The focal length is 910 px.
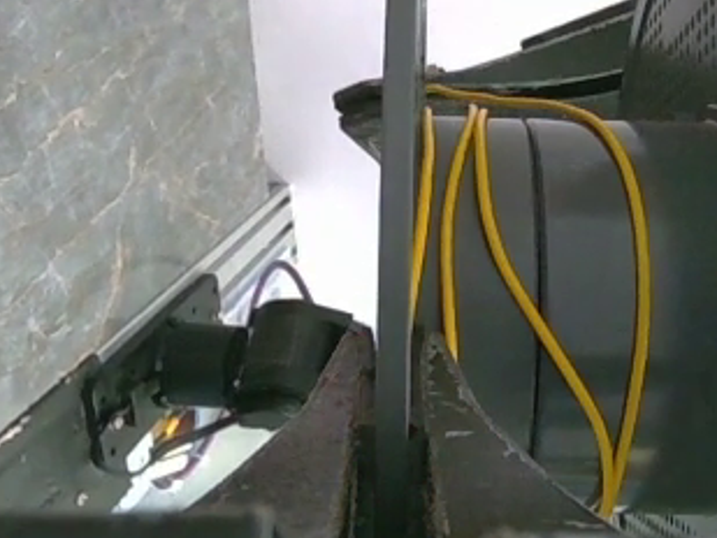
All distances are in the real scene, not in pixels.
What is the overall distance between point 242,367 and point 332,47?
366mm

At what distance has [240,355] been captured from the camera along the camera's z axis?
26.53 inches

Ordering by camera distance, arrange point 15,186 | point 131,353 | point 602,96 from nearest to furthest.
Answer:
point 602,96 → point 15,186 → point 131,353

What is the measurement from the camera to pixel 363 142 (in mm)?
290

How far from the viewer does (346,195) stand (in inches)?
37.41

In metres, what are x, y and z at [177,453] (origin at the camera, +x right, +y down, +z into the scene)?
(-0.140, 0.143, 0.723)

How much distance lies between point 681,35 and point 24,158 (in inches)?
16.39

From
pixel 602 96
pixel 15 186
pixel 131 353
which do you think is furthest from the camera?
pixel 131 353

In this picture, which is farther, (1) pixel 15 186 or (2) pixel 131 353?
(2) pixel 131 353

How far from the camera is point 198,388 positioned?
673 millimetres

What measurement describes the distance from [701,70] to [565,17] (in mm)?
635

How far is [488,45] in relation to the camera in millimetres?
846

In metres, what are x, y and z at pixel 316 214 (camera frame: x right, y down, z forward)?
(-0.043, -0.059, 0.969)

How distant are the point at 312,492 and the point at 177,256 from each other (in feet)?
2.17

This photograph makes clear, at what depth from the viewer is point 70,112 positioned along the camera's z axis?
0.58m

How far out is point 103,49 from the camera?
2.008 ft

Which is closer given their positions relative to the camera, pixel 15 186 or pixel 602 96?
pixel 602 96

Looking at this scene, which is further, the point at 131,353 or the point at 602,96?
the point at 131,353

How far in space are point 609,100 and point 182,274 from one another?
0.49 m

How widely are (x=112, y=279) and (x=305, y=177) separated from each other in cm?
34.9

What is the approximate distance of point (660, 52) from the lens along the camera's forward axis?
0.813 ft

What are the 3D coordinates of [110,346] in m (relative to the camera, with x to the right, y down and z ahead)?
(-0.171, 0.053, 0.643)

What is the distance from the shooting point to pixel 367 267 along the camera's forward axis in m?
0.98
